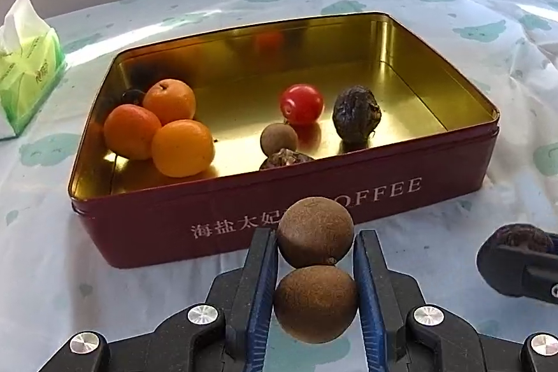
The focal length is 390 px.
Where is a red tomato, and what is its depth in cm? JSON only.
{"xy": [302, 102], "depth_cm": 26.7}
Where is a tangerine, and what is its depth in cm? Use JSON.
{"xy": [182, 145], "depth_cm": 22.7}
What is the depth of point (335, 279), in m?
0.105
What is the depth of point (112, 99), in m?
0.264
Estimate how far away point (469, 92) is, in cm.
22.9
